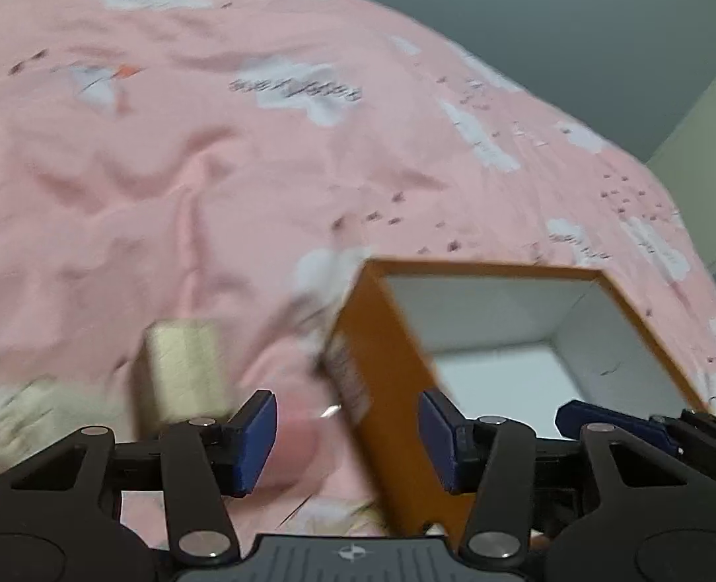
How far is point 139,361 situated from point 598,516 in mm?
266

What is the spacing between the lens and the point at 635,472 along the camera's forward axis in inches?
3.12

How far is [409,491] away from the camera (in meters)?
0.30

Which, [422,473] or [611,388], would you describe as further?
[611,388]

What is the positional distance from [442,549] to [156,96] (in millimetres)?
484

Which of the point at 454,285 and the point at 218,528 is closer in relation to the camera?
the point at 218,528

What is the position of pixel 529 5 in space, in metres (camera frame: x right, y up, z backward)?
(0.784, 1.291, -1.872)

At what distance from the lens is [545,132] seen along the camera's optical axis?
1134 mm

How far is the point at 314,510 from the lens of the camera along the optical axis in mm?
285

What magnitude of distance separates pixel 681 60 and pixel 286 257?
106.42 inches

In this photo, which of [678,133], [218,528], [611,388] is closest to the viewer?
[218,528]

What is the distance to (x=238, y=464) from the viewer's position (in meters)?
0.10

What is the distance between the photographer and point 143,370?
0.867 ft

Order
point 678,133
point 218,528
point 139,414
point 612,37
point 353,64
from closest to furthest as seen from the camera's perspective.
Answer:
point 218,528
point 139,414
point 353,64
point 612,37
point 678,133

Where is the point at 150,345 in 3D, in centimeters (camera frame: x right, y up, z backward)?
(-11.6, -3.1, -25.9)

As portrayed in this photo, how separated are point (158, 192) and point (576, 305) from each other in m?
0.44

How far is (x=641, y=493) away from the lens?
0.07m

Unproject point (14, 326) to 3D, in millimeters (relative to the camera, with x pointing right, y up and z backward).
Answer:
(-181, -19, -215)

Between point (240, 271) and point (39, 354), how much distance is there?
0.17 m

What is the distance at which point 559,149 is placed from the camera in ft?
3.59

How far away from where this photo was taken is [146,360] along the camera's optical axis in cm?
25.9

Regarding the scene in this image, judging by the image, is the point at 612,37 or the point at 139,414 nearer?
the point at 139,414

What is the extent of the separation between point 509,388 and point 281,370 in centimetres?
24.5
